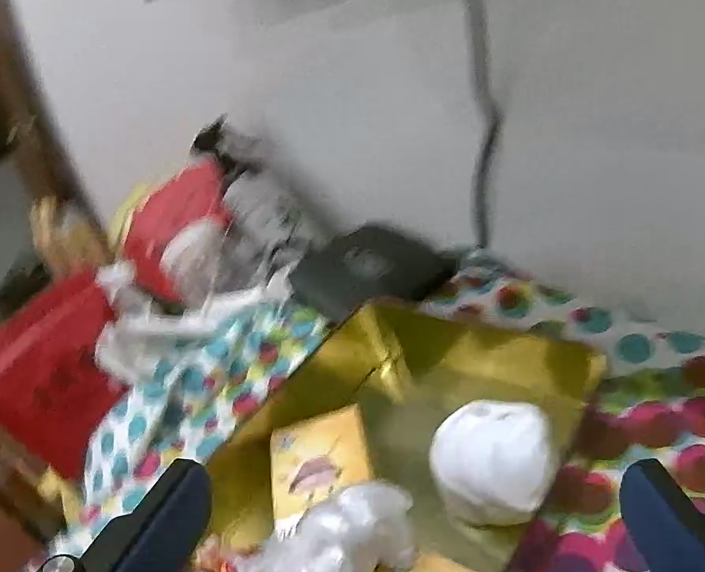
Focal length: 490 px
**Question:** Between the point at (616, 281) and the point at (515, 12), how far is it (m)?
**Answer:** 0.182 metres

**Question:** Report the depth value at the point at (118, 36). Report lengths in m.
**Answer:** 0.666 metres

**Question:** camera to the point at (30, 536) distance pls
Report lengths in m.
**Answer:** 0.399 metres

**Question:** Please report the distance between the lens and the point at (257, 16). Report lengths in m.
**Answer:** 0.398 metres

**Question:** The point at (10, 308) — depth (m)?
**Answer:** 2.850 metres

**Question:** What's the distance to the point at (616, 281) from the camera position (m)?
**Answer:** 0.283 metres

**Question:** Say the depth of the point at (221, 6). Report lengths in m.
**Answer:** 0.427 metres

**Question:** Estimate how far from the lens the point at (515, 12) is. Report lengths in m.
**Answer:** 0.234 metres

